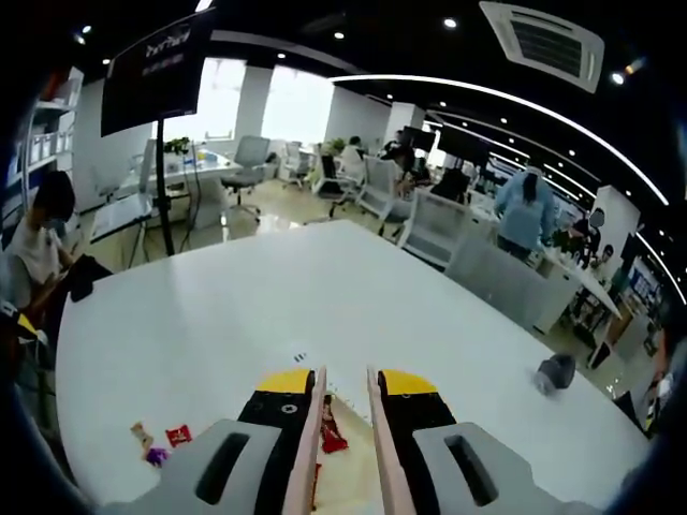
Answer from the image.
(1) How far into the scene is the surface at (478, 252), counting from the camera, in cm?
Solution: roughly 76.3 centimetres
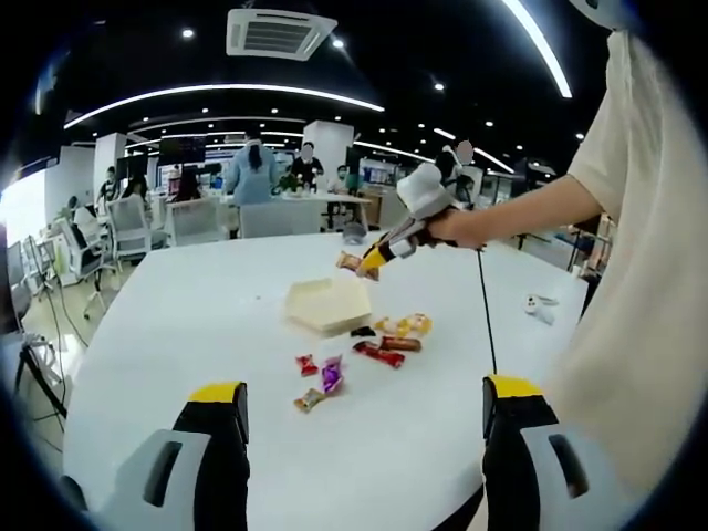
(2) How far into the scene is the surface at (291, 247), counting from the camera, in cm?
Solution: roughly 96.8 centimetres
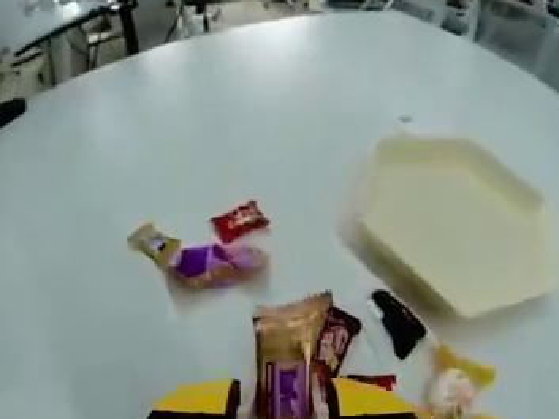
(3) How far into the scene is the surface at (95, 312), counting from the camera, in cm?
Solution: roughly 22.2 centimetres
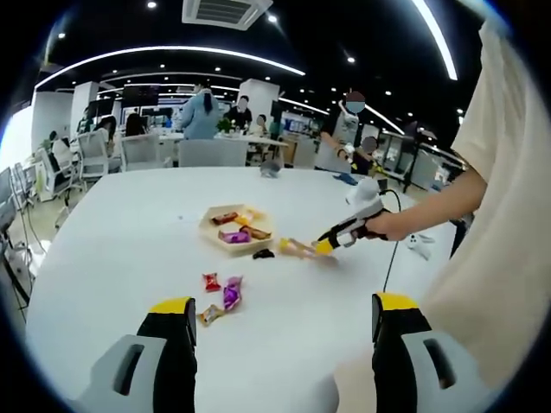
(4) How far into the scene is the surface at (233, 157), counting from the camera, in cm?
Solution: roughly 129.6 centimetres
